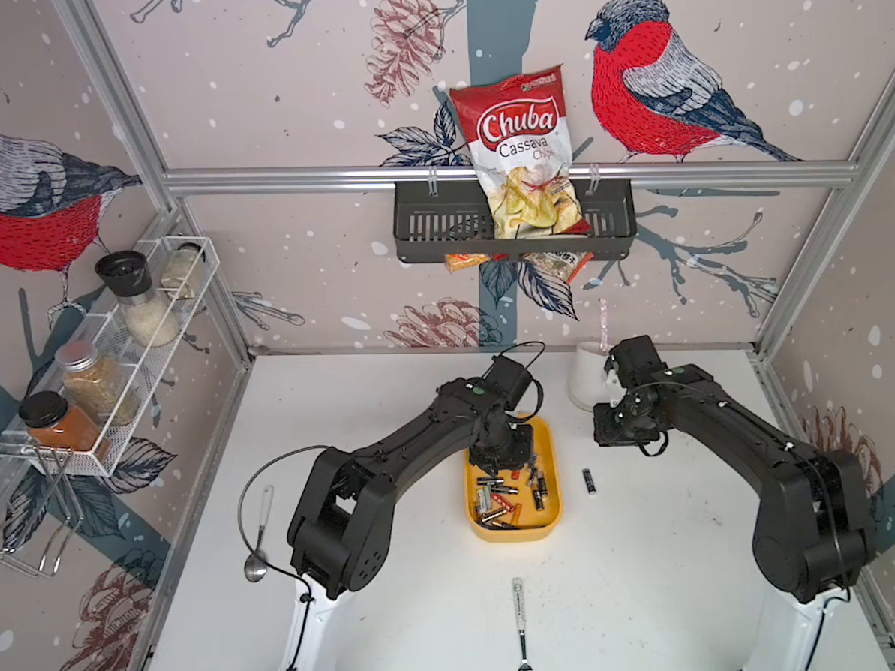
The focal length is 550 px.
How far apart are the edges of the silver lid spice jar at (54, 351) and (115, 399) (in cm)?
8.3
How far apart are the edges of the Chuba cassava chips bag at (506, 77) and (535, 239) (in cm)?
24.7
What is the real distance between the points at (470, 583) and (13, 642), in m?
0.61
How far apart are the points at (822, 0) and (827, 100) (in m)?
0.16
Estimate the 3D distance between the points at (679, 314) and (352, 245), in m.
0.73
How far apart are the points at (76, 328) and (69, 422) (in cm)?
21.7
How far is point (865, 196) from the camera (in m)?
0.96
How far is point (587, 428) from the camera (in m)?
1.10
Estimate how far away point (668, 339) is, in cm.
127.0
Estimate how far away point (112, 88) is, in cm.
82.0
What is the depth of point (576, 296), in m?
1.21
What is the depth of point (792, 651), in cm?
58.8
